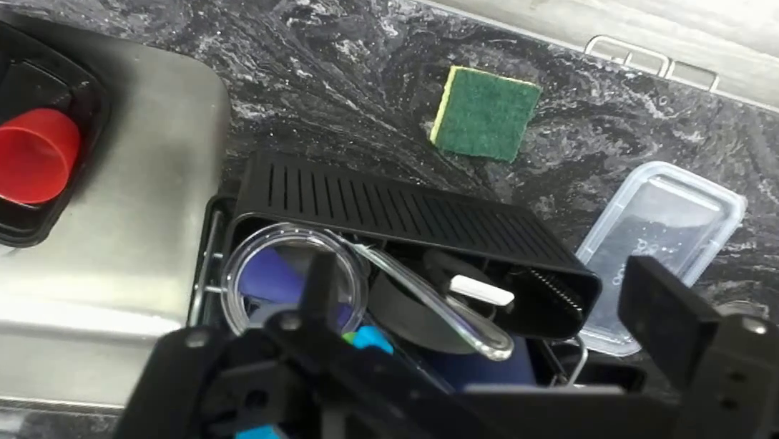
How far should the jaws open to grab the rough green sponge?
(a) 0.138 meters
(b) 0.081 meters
b
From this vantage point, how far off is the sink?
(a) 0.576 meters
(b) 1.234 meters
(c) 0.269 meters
a
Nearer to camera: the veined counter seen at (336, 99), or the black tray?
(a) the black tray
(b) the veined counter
b
